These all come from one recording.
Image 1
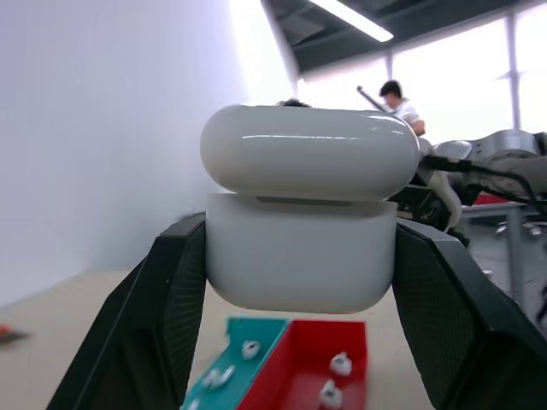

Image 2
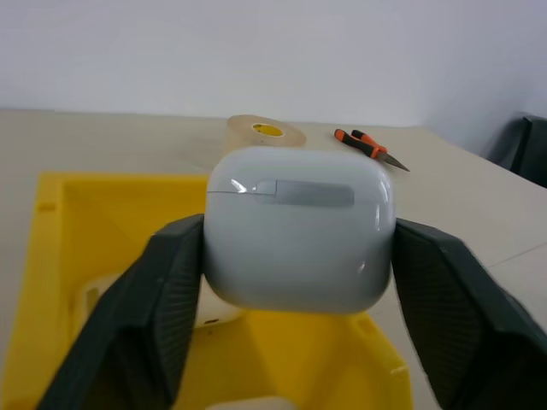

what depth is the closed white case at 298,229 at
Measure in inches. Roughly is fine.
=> 3 inches
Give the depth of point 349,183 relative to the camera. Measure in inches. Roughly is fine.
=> 3 inches
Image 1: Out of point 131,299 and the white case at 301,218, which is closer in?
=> point 131,299
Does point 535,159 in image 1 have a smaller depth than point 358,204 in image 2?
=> no
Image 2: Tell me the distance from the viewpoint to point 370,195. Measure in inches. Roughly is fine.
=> 3 inches
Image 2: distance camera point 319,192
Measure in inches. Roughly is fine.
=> 3 inches
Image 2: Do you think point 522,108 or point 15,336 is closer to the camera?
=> point 15,336
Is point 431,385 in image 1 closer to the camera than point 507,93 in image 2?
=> yes
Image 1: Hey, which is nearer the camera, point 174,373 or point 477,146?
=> point 174,373
